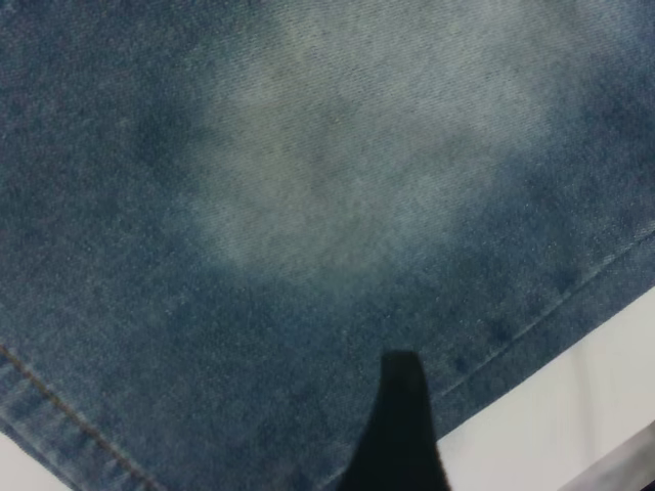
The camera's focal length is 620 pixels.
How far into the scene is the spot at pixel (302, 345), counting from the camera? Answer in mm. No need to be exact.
The camera is 174 millimetres from the spot at pixel (302, 345).

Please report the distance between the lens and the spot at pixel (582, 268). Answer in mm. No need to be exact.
Close to 187 millimetres.

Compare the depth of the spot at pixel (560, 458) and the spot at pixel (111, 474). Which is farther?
It's the spot at pixel (560, 458).

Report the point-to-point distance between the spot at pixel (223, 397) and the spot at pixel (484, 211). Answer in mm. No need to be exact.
Just about 90 millimetres.

